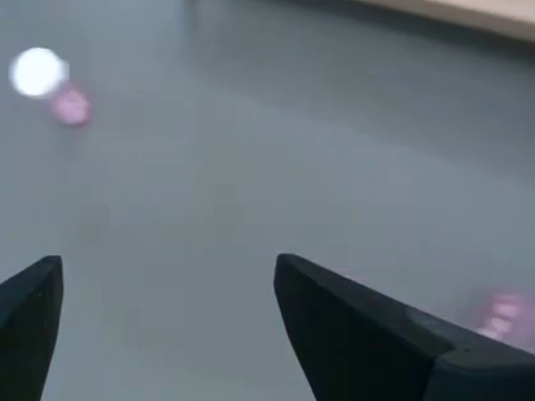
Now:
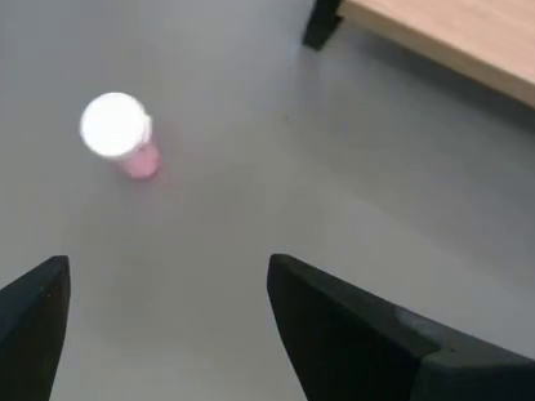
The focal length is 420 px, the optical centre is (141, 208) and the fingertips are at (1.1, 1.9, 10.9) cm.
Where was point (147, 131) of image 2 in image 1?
[65, 72]
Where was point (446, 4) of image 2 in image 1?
out of view
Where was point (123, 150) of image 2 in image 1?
[47, 88]
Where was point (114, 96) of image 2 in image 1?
[33, 51]
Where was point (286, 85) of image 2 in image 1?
[176, 27]
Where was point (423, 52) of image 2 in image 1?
out of view
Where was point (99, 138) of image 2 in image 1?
[28, 83]
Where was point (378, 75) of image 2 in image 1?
[247, 5]
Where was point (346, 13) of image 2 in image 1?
out of view
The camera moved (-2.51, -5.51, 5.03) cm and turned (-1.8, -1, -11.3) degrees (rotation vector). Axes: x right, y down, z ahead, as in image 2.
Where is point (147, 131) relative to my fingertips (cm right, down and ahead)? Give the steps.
Match in image 1: (65, 72)
Lens distortion: small
With the camera's turn undone = (65, 72) rotated by (1.8, 1, 11.3) degrees = (101, 46)
Shift in y = 46 − 131 = -85 px
Pixels from centre = 46 − 208 = -162 px
Depth = (focal length × move down − pixels from centre × move ahead) / shift = (420 × (-5.51) − (-162) × 5.03) / (-85) = (-2314.2 − (-814.86)) / (-85) = -1499.34 / (-85) = 17.6 cm
Right of the camera = (x − centre x) × depth / focal length = (147 − 141) × 17.6 / 420 = 0.3 cm
Down from the camera = (y − centre y) × depth / focal length = (131 − 208) × 17.6 / 420 = -3.2 cm
From the fingertips = (right, down, depth) − fingertips = (0.3, -3.2, 17.6) − (1.1, 1.9, 10.9) = (-0.8, -5.1, 6.7) cm
Would closing now pinch that exact spot? no
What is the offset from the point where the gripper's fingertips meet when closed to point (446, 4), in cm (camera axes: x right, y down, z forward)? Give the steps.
Match in image 1: out of view, so can't triangulate
Depth ≈ 17.2 cm
Right of the camera ≈ 12.7 cm
Down from the camera ≈ -8.5 cm
From the fingertips = (right, down, depth) − fingertips = (12.7, -8.5, 17.2) − (1.1, 1.9, 10.9) = (11.6, -10.4, 6.3) cm
Would closing now pinch that exact spot? no
